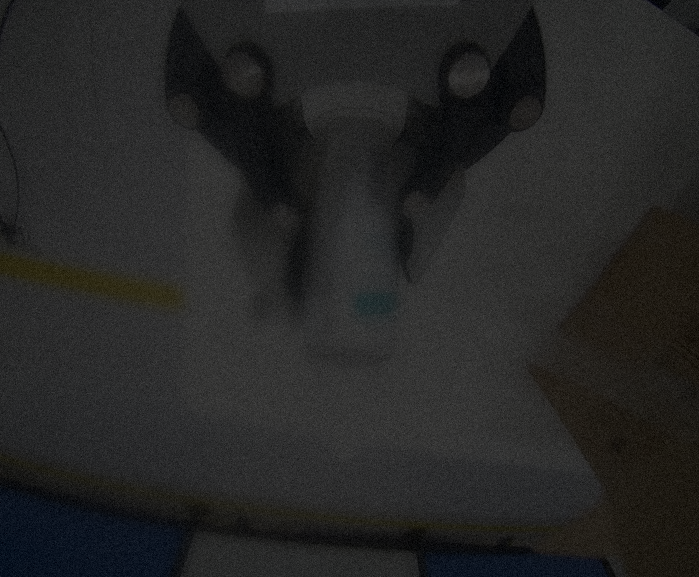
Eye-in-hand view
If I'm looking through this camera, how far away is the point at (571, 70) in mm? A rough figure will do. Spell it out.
two hundred thirty-six millimetres

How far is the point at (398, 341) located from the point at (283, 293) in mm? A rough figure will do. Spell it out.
two hundred seventy-nine millimetres

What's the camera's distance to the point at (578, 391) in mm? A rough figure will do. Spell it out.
three hundred three millimetres

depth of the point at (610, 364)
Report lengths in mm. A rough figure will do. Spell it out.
two hundred seventy-six millimetres

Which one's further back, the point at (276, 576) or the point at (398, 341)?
the point at (276, 576)

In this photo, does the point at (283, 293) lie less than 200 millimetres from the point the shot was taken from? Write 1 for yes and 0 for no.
1

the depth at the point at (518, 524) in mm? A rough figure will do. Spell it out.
two thousand thirty-one millimetres

